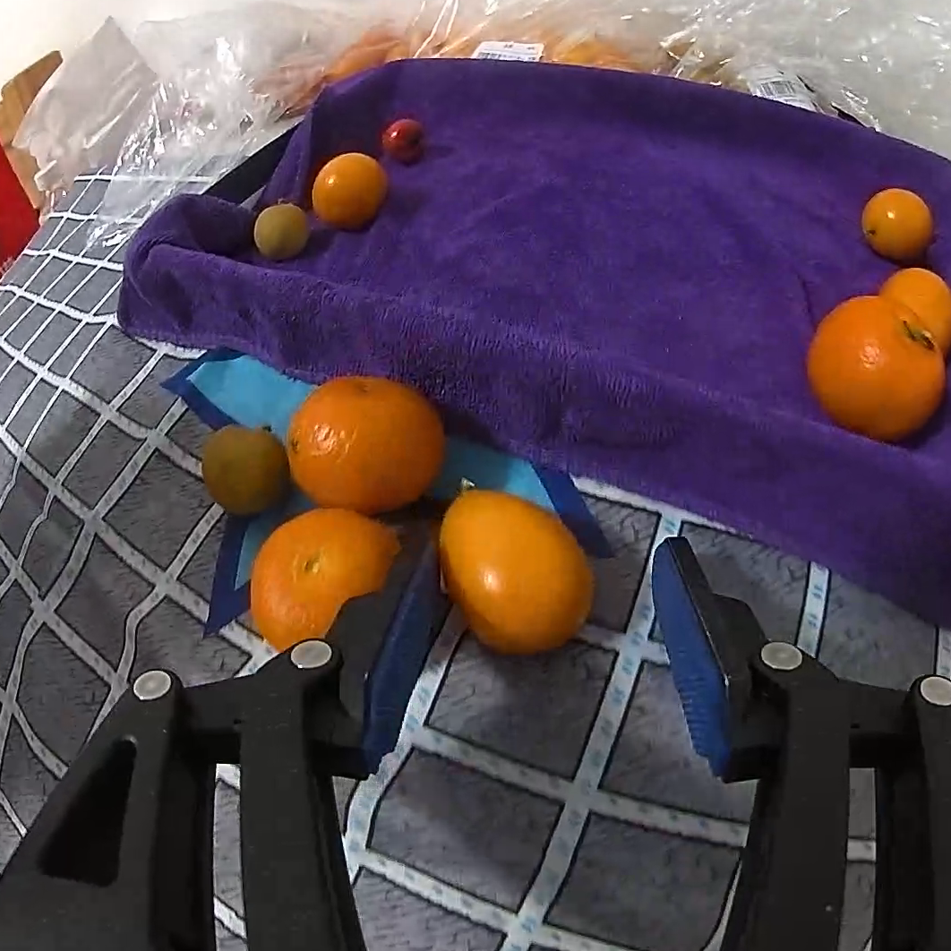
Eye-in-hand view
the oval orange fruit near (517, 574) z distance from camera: 11.0 cm
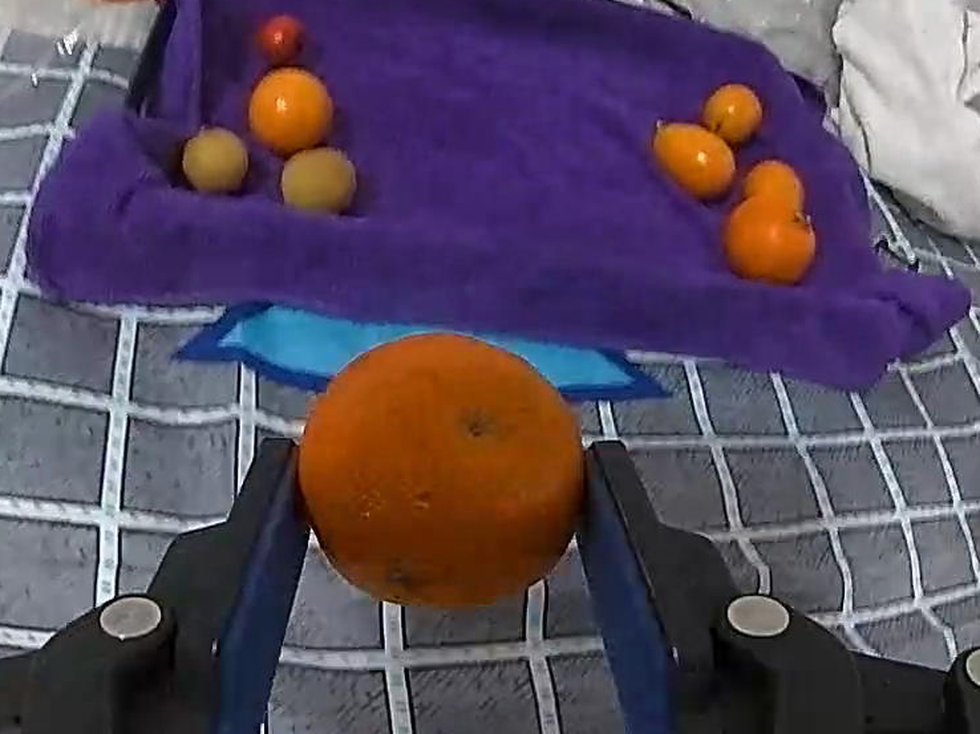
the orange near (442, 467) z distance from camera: 10.3 cm
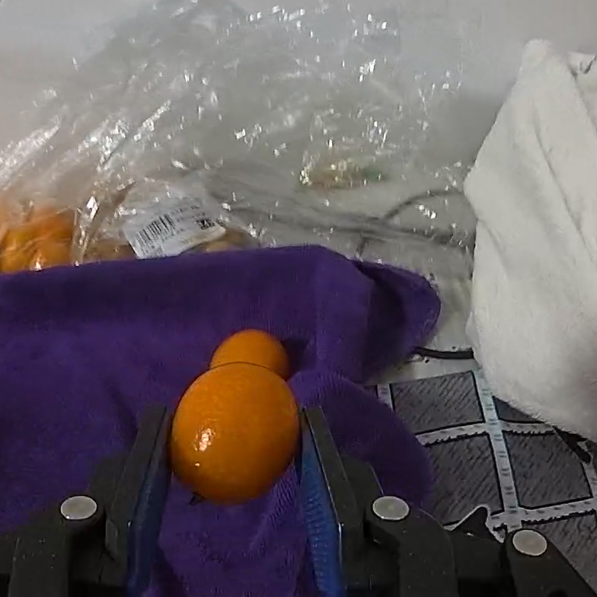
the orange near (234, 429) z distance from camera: 9.9 cm
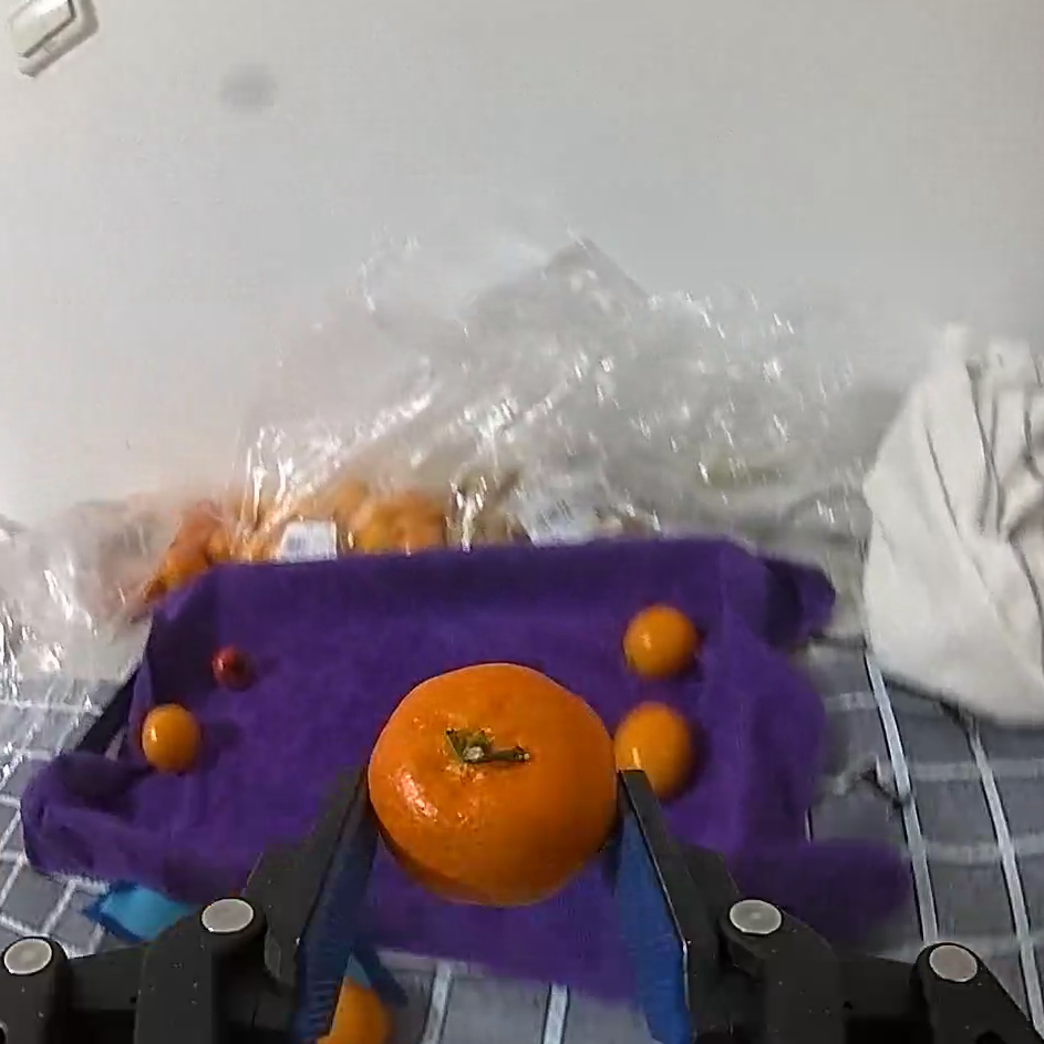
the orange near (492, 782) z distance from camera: 10.0 cm
